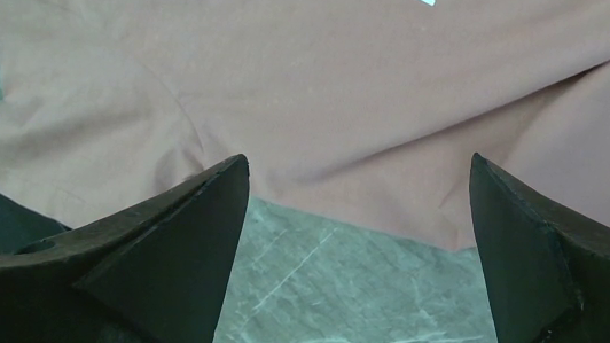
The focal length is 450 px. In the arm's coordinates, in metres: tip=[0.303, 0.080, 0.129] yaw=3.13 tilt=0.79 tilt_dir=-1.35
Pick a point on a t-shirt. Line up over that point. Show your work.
T-shirt: pixel (352, 13)
Going straight down, the gripper lands at: (411, 121)
Gap right in the picture ≈ -0.036 m
Gap up in the picture ≈ 0.062 m
Picture right, in the arm's axes = (cos(yaw), sin(yaw)) = (cos(3.13), sin(3.13)) = (-1.000, 0.012)
Picture up, in the arm's axes = (-sin(yaw), cos(yaw)) = (-0.012, -1.000)
Move = gap right × picture right + gap up × picture up = -0.036 × (-1.000, 0.012) + 0.062 × (-0.012, -1.000) = (0.035, -0.062) m
New position = tip + move = (0.303, 0.080) + (0.035, -0.062) = (0.338, 0.018) m
Length of the move = √(0.035² + (-0.062)²) = 0.071 m
Lined up to begin with (within 0.02 m)? 0.071 ≥ 0.02, so no
